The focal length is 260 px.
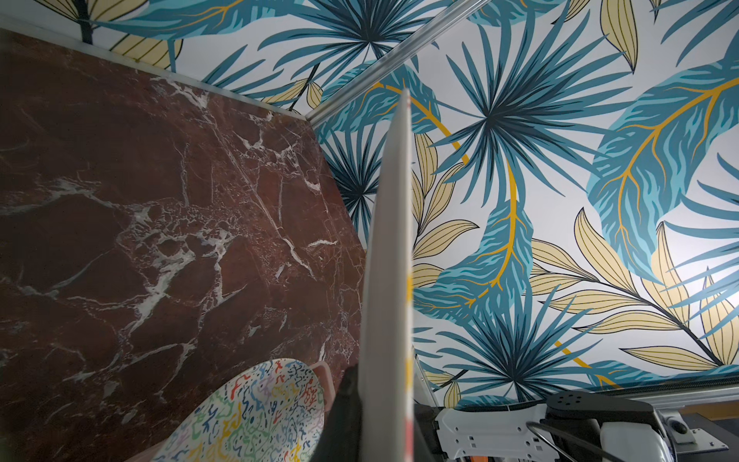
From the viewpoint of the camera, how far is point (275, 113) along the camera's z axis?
2.140 feet

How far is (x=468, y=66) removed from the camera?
0.665 meters

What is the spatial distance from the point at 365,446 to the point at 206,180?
45.3 cm

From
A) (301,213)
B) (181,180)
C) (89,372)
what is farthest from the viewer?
(301,213)

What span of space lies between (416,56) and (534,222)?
52.3cm

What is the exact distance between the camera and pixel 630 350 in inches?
25.73

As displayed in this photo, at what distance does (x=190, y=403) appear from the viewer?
11.68 inches

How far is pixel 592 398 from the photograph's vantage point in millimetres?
352

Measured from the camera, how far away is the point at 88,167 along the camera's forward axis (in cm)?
29.0

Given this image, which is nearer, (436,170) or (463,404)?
(436,170)

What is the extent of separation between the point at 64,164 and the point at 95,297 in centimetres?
13.8

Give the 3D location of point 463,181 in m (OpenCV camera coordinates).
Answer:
(0.265, -0.126, 0.721)

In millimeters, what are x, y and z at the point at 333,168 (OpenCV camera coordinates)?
(-116, -191, 862)

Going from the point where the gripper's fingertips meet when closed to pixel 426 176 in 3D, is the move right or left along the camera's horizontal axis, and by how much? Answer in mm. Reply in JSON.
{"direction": "right", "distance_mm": 168}

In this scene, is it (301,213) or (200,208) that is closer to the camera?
(200,208)

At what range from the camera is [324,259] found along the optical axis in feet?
2.030

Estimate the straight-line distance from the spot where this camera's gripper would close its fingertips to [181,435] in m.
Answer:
0.214

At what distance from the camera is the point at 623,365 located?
66.6 cm

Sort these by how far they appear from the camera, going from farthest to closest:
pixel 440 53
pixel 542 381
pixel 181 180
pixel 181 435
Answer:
pixel 542 381 → pixel 440 53 → pixel 181 180 → pixel 181 435

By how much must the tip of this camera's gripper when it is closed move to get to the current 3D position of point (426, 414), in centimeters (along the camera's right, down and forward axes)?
(11.3, 28.8, 41.2)

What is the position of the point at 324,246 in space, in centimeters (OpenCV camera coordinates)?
(-10.9, 3.7, 63.7)

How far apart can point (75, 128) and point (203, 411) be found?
0.325 metres

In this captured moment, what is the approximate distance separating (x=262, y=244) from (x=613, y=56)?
32.36 inches

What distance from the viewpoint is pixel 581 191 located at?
2.058ft

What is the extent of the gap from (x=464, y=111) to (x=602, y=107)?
29.5 cm

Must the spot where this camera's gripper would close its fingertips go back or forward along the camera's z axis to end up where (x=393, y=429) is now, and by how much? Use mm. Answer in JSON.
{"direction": "back", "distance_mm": 33}

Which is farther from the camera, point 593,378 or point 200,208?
point 593,378
